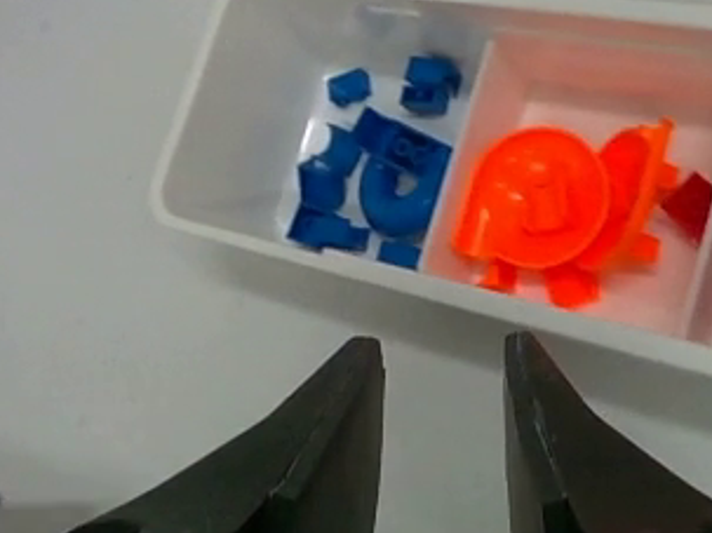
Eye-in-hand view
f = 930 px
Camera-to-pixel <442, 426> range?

approx. 32.6 cm

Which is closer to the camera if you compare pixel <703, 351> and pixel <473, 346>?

pixel <703, 351>

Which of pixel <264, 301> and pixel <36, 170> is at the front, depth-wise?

pixel <264, 301>

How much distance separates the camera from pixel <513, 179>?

approx. 30.3 cm

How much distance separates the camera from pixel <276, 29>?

approx. 36.0 cm

